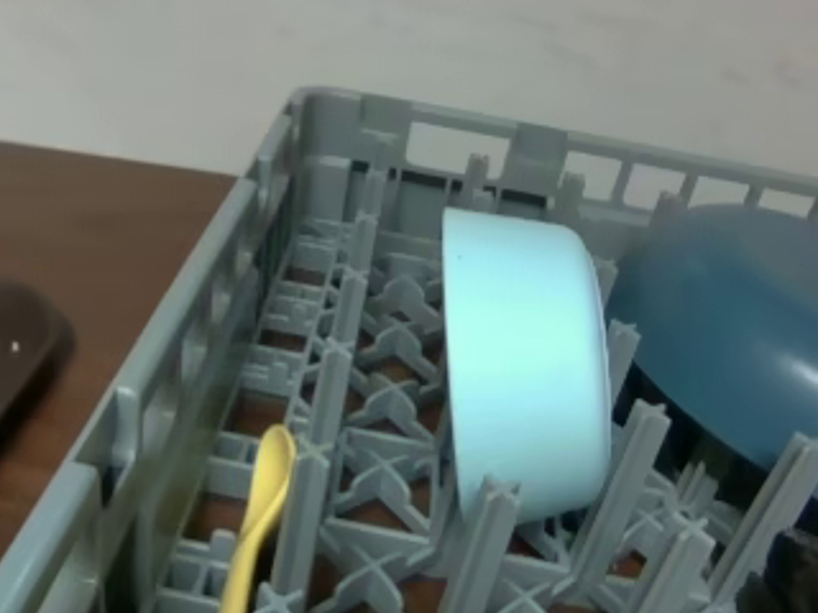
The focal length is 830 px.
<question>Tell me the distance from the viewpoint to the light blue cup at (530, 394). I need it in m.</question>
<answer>0.250 metres</answer>
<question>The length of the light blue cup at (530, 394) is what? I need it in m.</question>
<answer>0.098 metres</answer>
